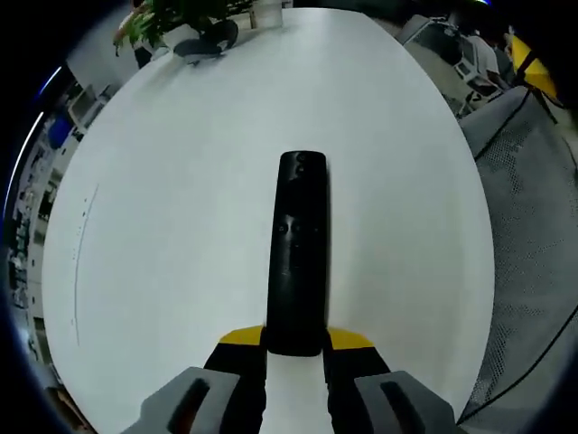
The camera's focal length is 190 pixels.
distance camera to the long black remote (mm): 119
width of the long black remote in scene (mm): 37
